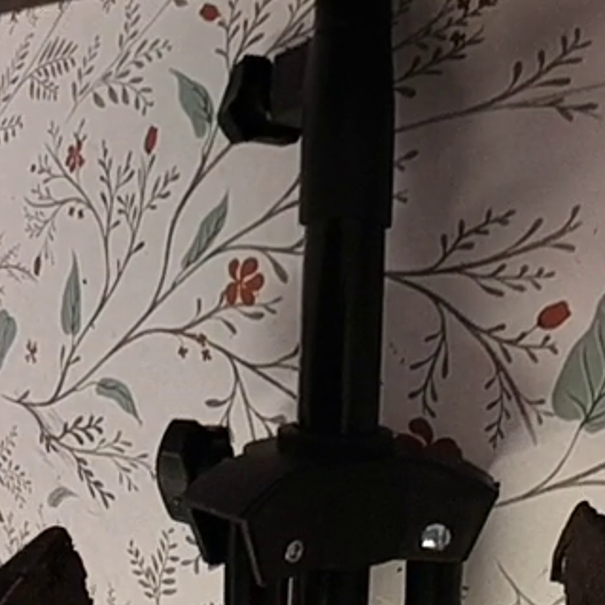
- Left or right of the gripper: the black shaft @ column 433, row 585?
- Right
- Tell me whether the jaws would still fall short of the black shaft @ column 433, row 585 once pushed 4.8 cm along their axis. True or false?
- False
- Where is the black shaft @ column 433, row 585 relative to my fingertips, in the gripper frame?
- 2.5 cm right; 3.8 cm down; 2.0 cm forward
